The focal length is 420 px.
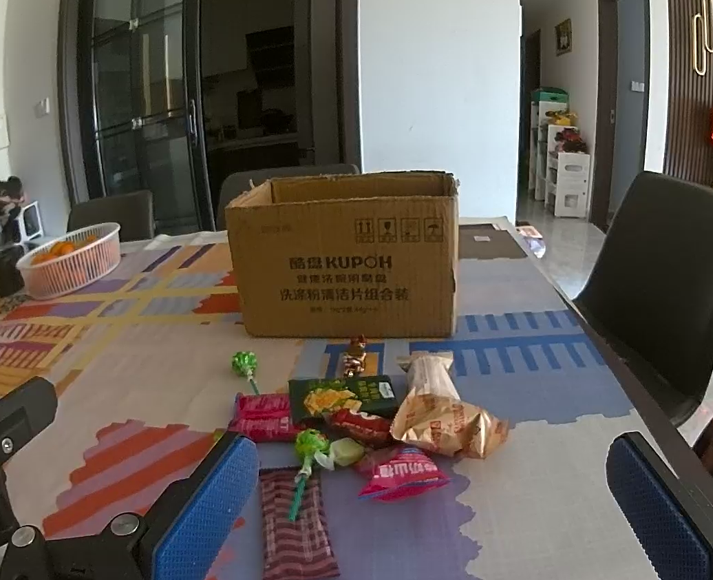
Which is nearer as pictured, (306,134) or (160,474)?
(160,474)

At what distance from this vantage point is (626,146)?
286.9 centimetres

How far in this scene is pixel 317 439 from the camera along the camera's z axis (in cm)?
28.9

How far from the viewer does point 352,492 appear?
0.876 ft

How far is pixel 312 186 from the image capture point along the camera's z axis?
1.757 feet

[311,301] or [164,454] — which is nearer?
[164,454]

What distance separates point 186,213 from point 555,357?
1.897 meters

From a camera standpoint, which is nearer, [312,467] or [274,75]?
[312,467]

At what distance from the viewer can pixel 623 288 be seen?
76.3 centimetres

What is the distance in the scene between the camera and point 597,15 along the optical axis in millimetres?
2623

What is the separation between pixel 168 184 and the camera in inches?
73.69

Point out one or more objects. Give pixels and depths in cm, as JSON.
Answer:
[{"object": "maroon striped bar", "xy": [297, 528], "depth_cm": 23.5}, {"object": "green packet", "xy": [339, 393], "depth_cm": 34.2}, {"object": "tan bag", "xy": [446, 419], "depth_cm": 27.0}]

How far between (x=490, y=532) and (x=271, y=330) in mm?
318

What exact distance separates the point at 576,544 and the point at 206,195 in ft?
6.359

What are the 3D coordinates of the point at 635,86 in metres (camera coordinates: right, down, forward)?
(2.167, -1.712, 2.602)

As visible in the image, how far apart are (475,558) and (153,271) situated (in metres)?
0.734

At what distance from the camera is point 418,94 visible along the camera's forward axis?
144.8 centimetres

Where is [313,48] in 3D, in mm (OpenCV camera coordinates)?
(-221, -1015, 1591)
